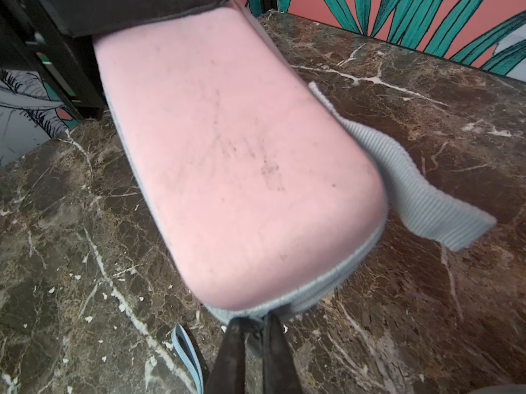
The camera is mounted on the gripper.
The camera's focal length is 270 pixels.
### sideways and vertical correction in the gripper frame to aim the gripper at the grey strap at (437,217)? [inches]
Right 2.4 inches, up 1.5 inches

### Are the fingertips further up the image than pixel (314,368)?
Yes

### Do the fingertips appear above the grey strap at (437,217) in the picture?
No

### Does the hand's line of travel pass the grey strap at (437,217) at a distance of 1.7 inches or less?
No

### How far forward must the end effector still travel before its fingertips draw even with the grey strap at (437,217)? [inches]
Approx. 0.4 inches

